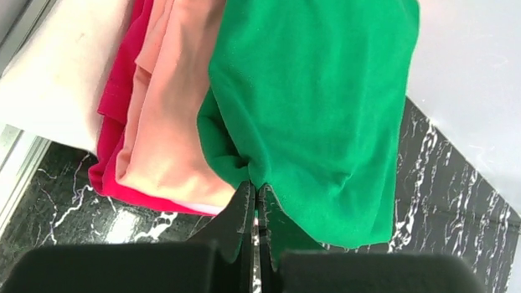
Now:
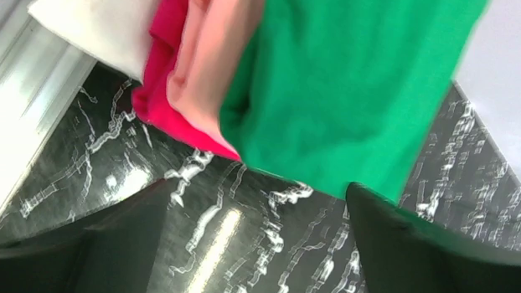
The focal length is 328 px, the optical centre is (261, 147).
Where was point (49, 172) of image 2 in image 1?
[12, 251]
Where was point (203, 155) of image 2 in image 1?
[168, 213]
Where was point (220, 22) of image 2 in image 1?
[161, 99]
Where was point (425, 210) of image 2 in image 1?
[402, 228]
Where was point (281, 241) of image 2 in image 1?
[258, 282]
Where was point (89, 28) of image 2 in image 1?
[39, 114]
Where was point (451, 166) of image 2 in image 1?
[420, 182]
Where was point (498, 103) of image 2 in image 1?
[455, 118]
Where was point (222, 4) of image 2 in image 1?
[161, 83]
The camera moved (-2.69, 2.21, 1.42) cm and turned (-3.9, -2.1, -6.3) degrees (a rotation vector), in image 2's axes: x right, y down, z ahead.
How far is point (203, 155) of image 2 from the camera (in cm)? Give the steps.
In image 1: (168, 213)
Lens distortion: small
With the camera's turn undone = (168, 213) rotated by (3.9, 2.1, 6.3) degrees = (176, 180)
Disparity in x = 176 - 203 = -27 px
Pixels from centre = 176 - 261 = -85 px
Depth = (focal length * move right - pixels from centre * move ahead) / disparity = (328 * (-2.69) - (-85) * 1.42) / (-27) = (-882.32 - (-120.7)) / (-27) = -761.62 / (-27) = 28.2 cm
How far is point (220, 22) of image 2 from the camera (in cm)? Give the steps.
In image 1: (161, 99)
Lens distortion: small
With the camera's turn undone = (161, 99) rotated by (3.9, 2.1, 6.3) degrees = (180, 66)
Disparity in y = 66 - 22 = 44 px
Pixels from centre = 66 - 147 = -81 px
Depth = (focal length * move down - pixels from centre * move ahead) / disparity = (328 * 2.21 - (-81) * 1.42) / 44 = (724.88 - (-115.02)) / 44 = 839.9 / 44 = 19.1 cm
